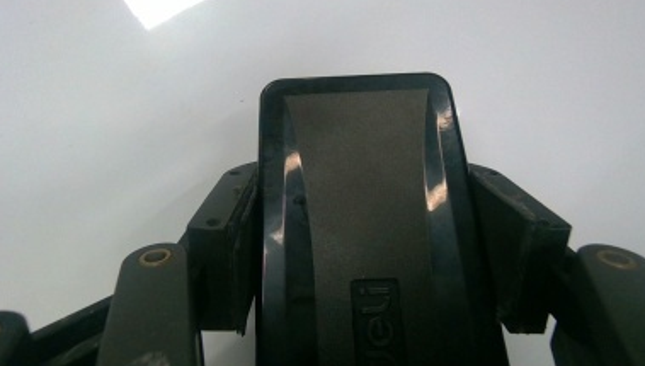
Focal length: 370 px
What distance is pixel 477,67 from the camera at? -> Its depth is about 0.160 meters.
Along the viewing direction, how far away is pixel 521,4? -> Somewhere near 0.172 meters.
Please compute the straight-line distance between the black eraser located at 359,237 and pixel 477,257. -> Looks like 0.024 meters.
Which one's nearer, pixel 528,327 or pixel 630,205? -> Pixel 528,327.
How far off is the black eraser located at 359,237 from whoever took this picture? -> Maybe 0.075 meters.
